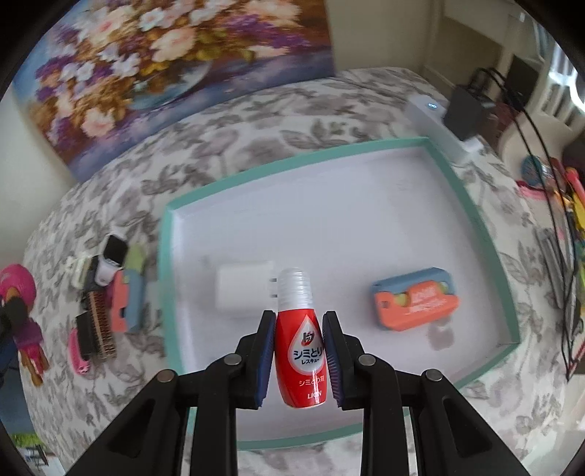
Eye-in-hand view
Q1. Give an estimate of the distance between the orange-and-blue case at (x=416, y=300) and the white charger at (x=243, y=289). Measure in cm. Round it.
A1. 13 centimeters

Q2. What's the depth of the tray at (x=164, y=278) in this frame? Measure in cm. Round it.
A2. 18 centimeters

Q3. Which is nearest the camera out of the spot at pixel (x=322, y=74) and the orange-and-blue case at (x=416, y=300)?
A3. the orange-and-blue case at (x=416, y=300)

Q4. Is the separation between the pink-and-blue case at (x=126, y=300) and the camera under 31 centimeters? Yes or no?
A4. yes

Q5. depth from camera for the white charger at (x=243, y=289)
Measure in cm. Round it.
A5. 16 centimeters

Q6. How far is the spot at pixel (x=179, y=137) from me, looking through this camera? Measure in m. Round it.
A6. 0.29 meters

